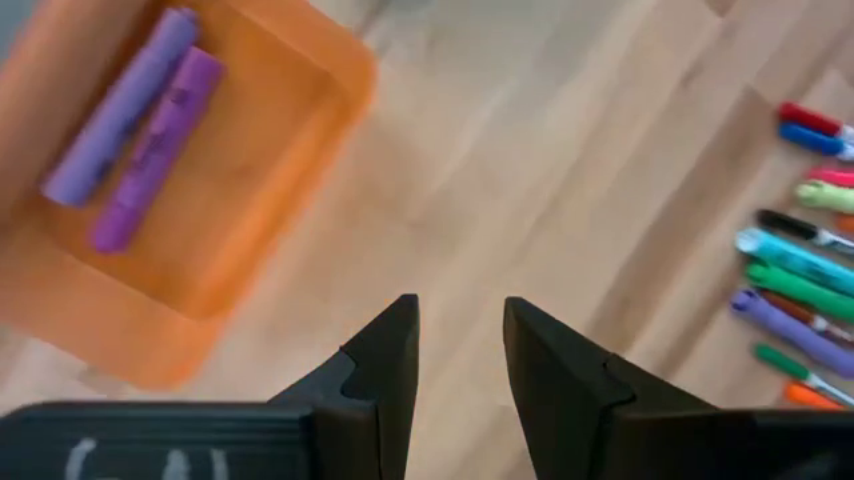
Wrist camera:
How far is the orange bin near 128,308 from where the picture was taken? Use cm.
The orange bin near 128,308 sits about 25.0 cm away.
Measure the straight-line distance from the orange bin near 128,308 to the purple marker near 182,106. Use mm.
Straight line: 121 mm.
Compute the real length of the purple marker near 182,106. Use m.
It's about 0.123 m long.
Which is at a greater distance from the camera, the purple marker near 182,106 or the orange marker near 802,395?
The orange marker is further away.
